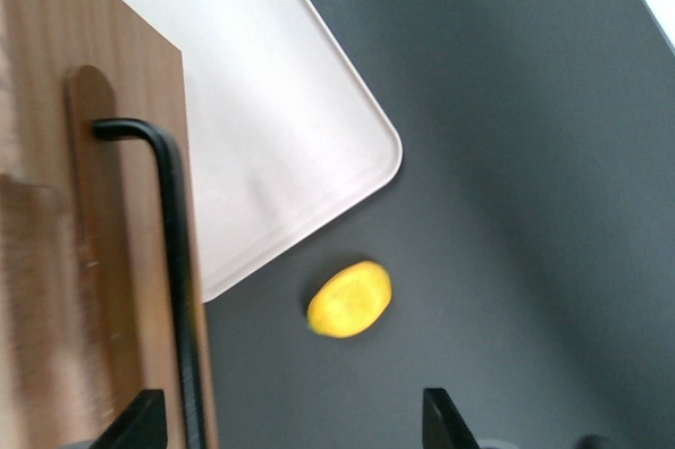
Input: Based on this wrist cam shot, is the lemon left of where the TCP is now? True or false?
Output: false
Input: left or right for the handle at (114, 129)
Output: Left, I think.
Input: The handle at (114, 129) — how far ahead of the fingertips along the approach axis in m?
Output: Roughly 0.041 m ahead of the tips.
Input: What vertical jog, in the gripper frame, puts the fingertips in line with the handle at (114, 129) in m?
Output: Moving 0.098 m up aligns it.
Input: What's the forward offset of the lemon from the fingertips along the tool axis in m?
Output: That'd be 0.237 m.
